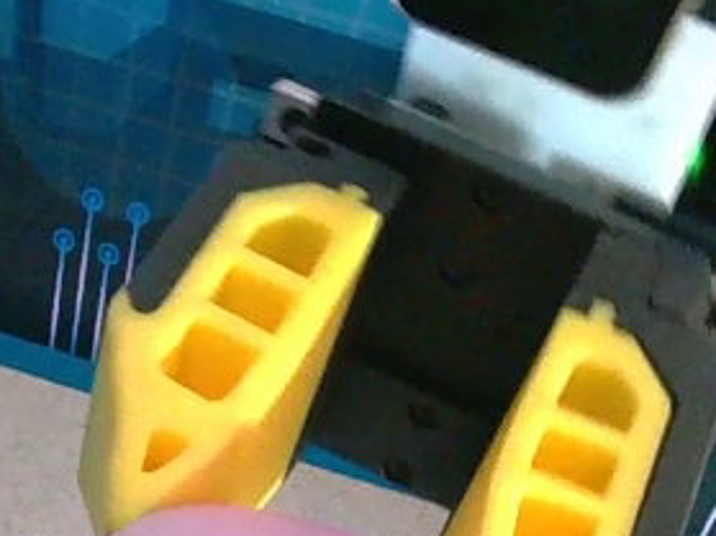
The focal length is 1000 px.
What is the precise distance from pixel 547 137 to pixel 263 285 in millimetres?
64

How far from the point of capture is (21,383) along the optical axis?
73.6 centimetres

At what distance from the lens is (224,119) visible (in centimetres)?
70.9

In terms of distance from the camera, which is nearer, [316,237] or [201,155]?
[316,237]

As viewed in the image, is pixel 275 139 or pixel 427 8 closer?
pixel 427 8

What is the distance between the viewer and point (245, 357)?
0.429ft

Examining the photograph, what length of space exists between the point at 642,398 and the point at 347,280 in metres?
0.043

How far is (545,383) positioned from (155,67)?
614mm

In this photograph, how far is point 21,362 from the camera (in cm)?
77.9

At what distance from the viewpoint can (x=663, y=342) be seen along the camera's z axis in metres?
0.142

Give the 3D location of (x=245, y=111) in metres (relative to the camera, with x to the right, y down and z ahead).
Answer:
(-0.078, -0.106, 0.704)

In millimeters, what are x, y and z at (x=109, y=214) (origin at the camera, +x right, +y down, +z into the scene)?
(-186, -39, 752)

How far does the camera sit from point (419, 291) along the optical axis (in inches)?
6.94

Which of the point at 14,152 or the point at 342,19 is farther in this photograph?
the point at 14,152

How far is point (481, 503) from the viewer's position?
12.4 cm

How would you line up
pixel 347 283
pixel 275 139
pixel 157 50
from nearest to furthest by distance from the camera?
pixel 347 283
pixel 275 139
pixel 157 50

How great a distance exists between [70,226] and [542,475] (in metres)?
0.683

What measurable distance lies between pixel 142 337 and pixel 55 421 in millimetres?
613

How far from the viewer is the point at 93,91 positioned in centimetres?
72.0

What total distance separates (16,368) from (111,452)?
696 millimetres

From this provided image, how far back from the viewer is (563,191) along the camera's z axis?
16.5cm

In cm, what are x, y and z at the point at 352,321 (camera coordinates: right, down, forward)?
(-0.1, 1.0, 18.2)

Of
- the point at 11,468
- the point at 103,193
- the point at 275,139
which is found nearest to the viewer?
the point at 275,139
